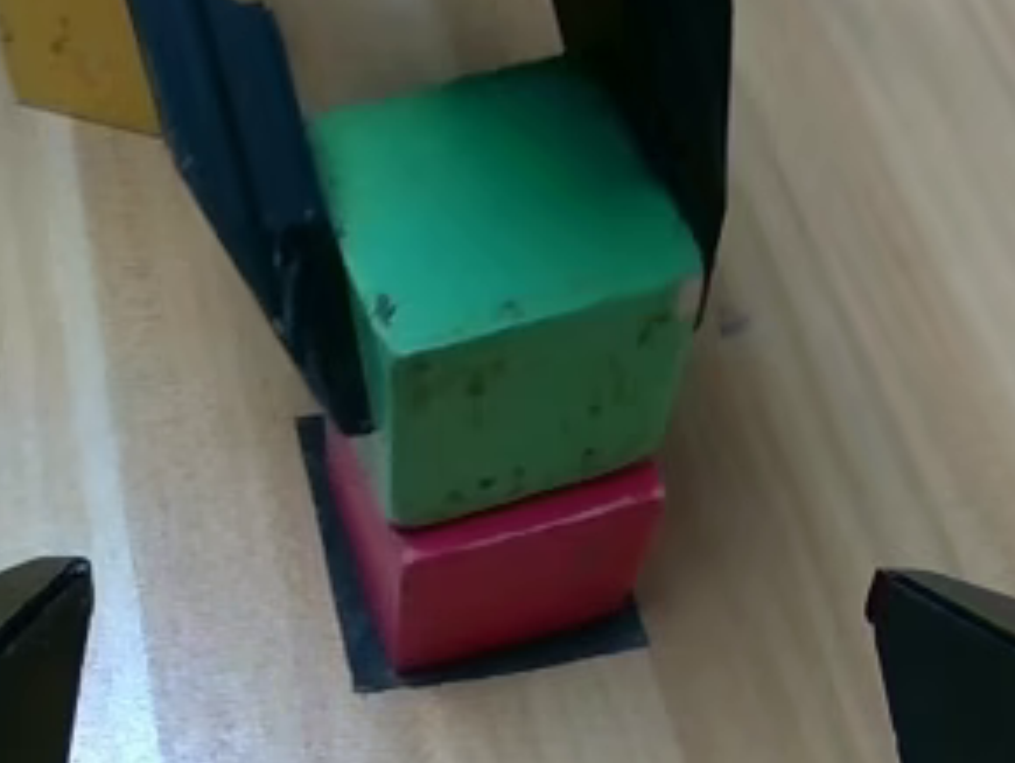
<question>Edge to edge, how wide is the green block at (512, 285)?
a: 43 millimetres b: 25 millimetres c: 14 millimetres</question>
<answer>a</answer>
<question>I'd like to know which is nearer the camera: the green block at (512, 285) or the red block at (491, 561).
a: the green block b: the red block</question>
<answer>a</answer>
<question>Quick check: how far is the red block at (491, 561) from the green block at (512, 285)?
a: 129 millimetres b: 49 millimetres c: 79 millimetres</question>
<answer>b</answer>
